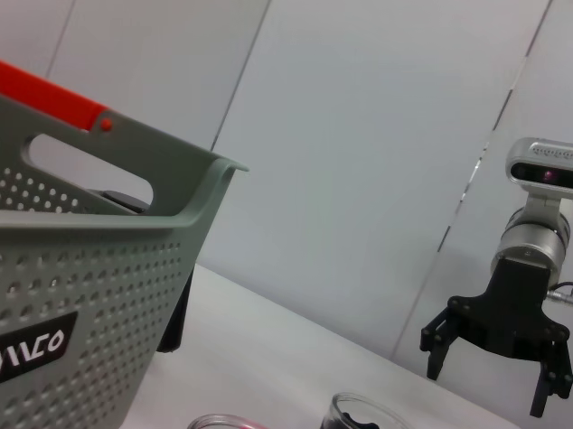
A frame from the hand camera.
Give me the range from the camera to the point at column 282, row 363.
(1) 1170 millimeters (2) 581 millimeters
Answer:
2
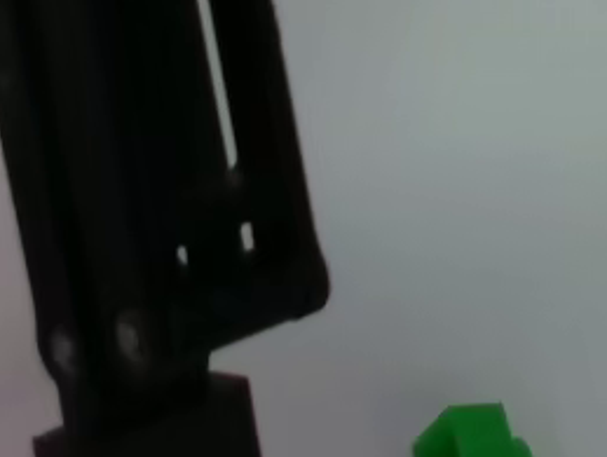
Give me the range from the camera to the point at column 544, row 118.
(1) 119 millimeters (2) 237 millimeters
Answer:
2
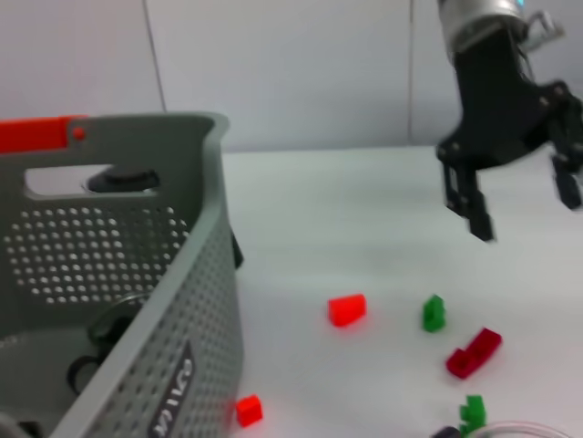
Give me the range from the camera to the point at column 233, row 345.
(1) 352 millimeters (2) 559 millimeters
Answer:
1
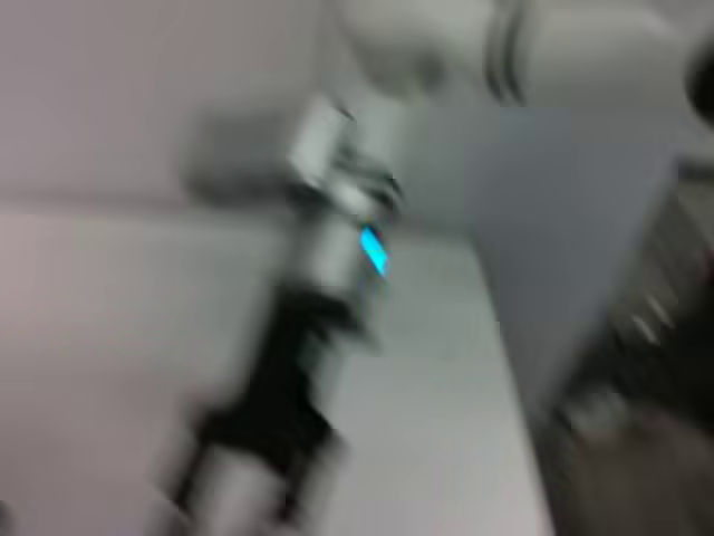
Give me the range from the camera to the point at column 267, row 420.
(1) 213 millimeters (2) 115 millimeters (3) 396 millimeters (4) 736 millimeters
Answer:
3
